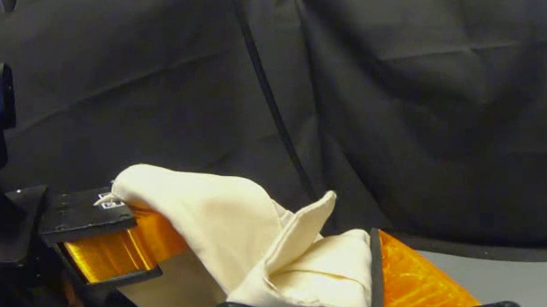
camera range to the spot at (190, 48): 75 centimetres
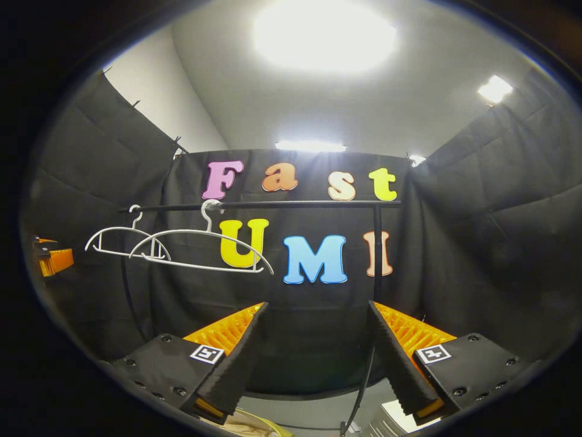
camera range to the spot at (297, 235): 107 centimetres
